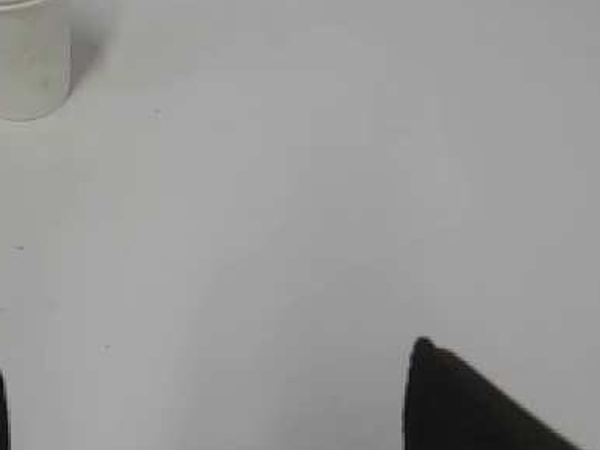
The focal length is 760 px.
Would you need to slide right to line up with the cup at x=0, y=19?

no

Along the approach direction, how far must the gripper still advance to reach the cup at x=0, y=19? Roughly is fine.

11 in forward.

